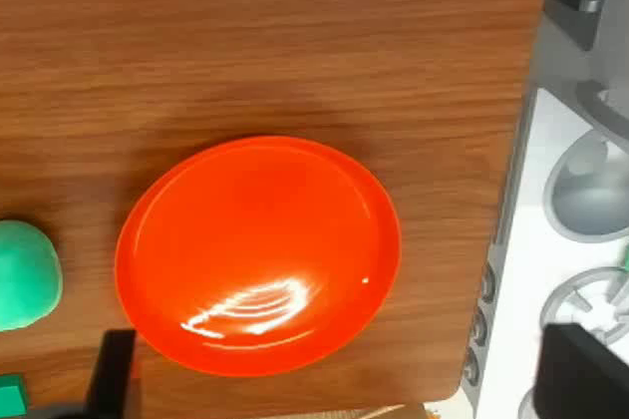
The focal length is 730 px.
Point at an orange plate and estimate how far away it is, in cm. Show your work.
Pixel: (261, 232)
Opposite edges: (116, 256), (399, 256)
Apparent size = 399 - 116 = 283 px
Real size: about 18.3 cm
Distance from the camera = focal length * real size / apparent size = 730 * 18.3 / 283 = 47.2 cm
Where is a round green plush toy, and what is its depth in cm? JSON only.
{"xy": [8, 280], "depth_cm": 41.0}
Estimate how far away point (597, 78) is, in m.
0.655
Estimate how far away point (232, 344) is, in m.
0.521
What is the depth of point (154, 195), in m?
0.438
